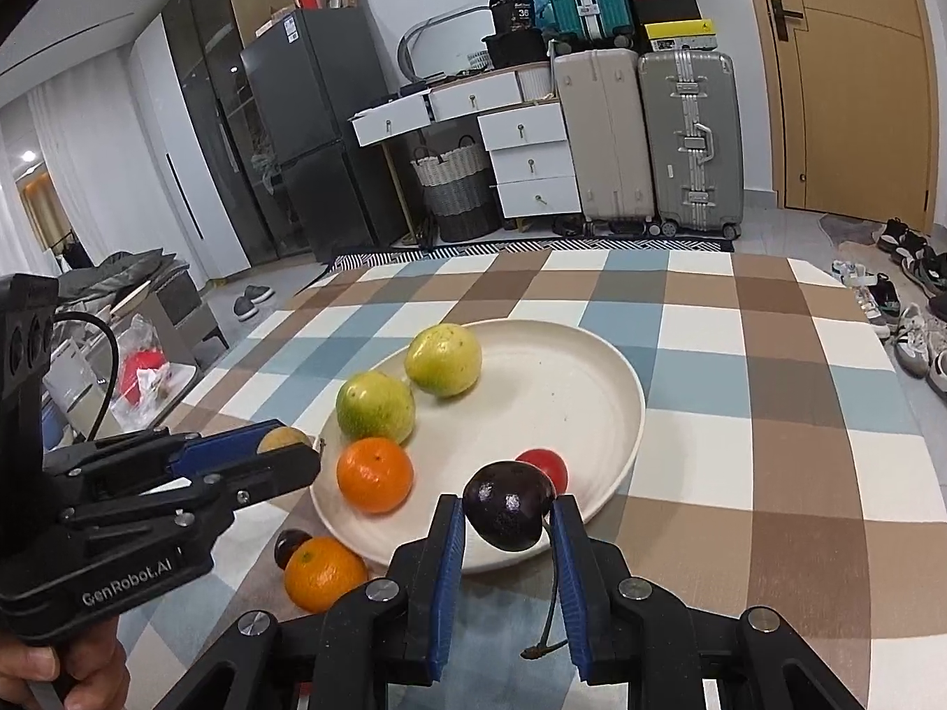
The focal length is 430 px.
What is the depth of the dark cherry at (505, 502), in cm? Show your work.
Real size ≈ 2.5 cm
Opposite edges: (491, 544), (520, 462)
Size in pixels = √((520 - 491)² + (544 - 462)²) = 87 px
Distance = focal length × real size / size in pixels = 430 × 2.5 / 87 = 12.4 cm
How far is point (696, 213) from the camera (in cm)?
134.7
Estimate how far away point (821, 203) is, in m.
1.427
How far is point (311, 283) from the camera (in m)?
2.006
